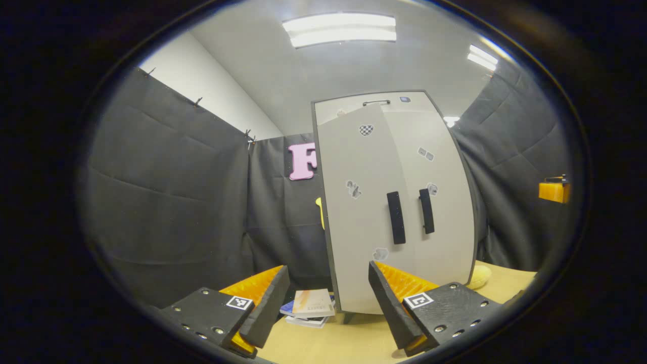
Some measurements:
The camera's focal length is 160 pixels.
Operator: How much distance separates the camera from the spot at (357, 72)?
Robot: 153.6cm
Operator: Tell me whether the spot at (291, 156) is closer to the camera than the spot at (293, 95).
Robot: yes
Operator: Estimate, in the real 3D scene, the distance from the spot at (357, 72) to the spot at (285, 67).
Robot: 90.6cm
